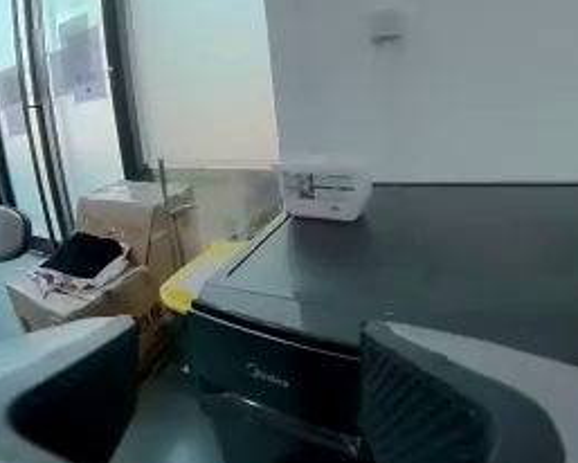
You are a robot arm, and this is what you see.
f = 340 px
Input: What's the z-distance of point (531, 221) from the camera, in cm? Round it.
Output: 45 centimeters
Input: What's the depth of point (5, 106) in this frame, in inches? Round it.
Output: 73 inches
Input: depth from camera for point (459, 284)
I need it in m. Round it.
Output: 0.34 meters
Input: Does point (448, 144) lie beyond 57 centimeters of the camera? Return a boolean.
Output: True
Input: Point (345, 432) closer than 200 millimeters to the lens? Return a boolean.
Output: False
